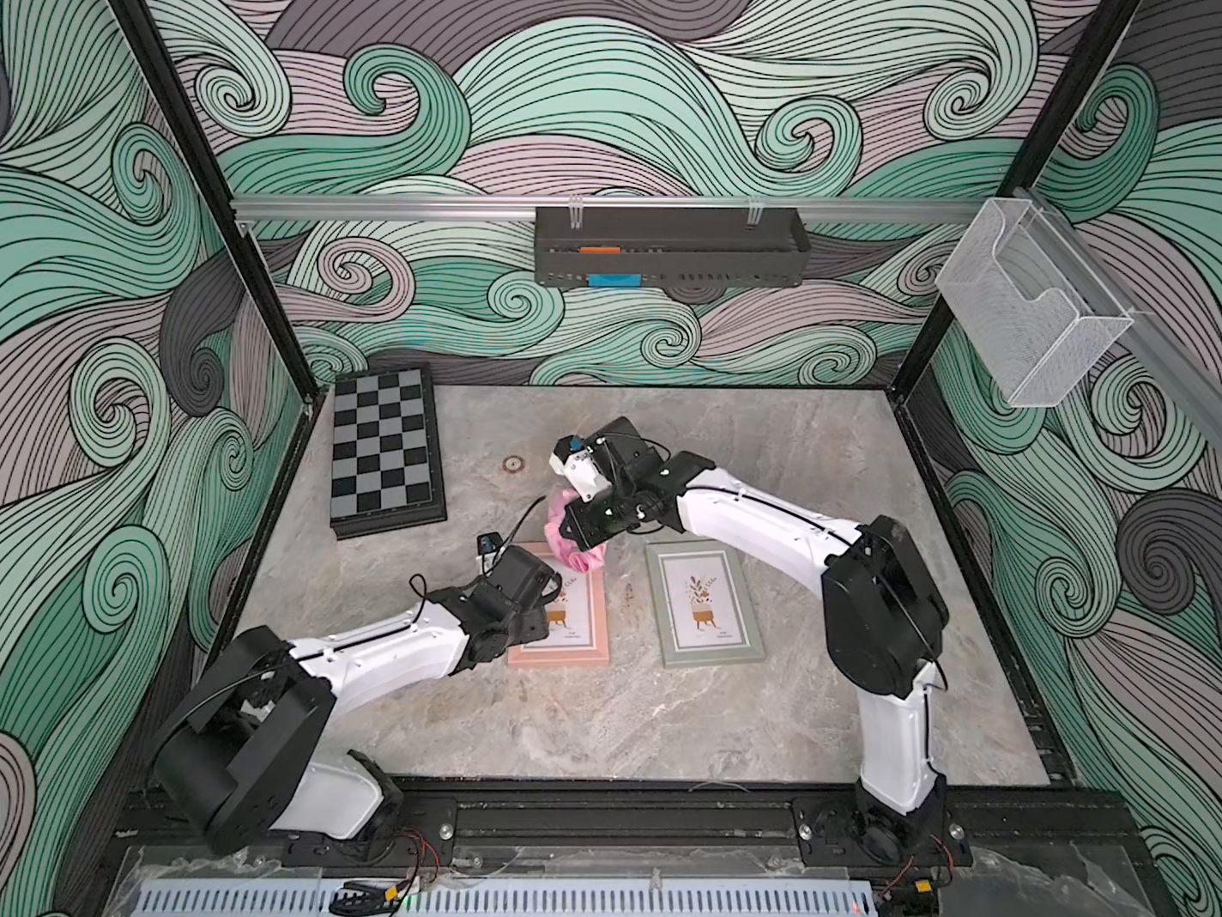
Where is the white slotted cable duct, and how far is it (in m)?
(292, 899), 0.711 m
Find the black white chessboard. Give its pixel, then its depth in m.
(386, 465), 1.067 m
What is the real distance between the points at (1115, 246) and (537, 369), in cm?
89.5
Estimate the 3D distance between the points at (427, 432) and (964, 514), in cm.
95.5
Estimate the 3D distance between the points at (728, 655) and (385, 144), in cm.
89.5
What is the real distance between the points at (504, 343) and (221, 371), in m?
0.47
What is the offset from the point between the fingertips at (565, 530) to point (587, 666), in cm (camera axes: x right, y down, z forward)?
3.2, 19.0, -2.0
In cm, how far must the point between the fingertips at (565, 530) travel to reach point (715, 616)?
25.7
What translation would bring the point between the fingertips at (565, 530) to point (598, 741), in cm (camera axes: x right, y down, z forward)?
4.6, 26.5, -8.4
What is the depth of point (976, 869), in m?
0.72
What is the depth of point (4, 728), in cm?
61.1
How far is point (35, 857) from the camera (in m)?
0.64
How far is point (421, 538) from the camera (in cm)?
101.6
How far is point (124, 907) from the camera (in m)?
0.70
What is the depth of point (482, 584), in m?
0.71
